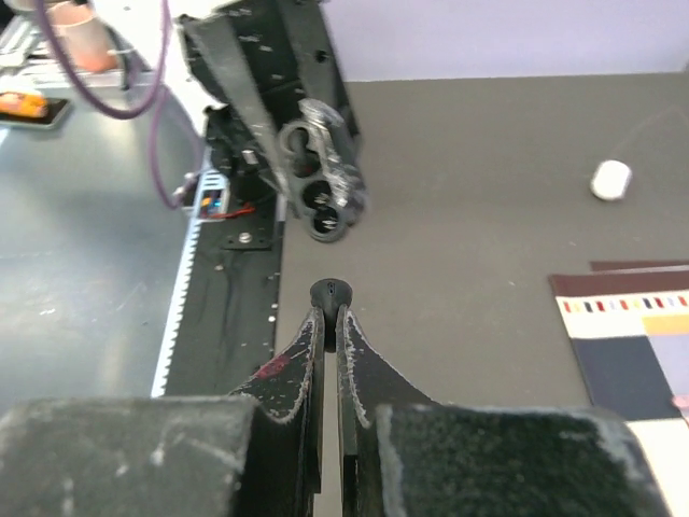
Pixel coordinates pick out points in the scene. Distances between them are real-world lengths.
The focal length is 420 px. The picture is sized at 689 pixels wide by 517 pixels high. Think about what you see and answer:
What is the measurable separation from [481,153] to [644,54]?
0.401m

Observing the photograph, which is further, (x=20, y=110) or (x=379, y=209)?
(x=20, y=110)

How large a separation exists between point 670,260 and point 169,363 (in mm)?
619

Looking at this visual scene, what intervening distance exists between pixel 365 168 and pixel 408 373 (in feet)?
1.008

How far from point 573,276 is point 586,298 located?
3.2cm

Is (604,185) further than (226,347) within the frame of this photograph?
Yes

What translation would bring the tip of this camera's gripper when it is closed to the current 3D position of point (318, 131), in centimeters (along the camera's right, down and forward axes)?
(-0.9, -8.1, 5.0)

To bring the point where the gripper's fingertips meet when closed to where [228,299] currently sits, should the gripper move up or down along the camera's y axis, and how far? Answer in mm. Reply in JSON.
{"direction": "down", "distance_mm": 26}

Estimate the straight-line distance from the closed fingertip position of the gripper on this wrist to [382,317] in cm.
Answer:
35.4

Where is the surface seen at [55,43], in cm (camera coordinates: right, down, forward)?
(-15.5, -11.7, 22.4)

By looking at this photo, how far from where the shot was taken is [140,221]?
1.903 ft

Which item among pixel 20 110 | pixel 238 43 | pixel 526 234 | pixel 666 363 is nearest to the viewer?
pixel 238 43

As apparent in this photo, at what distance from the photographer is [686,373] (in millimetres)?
449

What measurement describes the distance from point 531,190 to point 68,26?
30.88 inches

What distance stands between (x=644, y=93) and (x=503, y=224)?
392 millimetres

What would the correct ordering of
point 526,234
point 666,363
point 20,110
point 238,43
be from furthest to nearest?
point 20,110
point 526,234
point 666,363
point 238,43

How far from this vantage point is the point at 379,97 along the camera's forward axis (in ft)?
2.319

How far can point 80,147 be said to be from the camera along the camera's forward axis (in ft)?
2.174

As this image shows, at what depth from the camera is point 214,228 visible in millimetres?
566

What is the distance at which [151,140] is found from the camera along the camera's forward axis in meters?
0.665

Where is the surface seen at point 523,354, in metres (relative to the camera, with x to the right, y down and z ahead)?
(0.200, 0.103, 0.468)

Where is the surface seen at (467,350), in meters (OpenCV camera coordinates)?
(0.138, 0.099, 0.472)

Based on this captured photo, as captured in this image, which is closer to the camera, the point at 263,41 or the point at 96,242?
the point at 263,41

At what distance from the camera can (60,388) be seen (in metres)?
0.461

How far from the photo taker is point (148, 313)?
19.92 inches

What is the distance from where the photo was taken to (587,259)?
0.529 m

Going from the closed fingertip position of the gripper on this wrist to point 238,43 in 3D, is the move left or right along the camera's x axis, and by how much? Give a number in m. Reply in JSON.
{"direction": "left", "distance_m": 0.055}
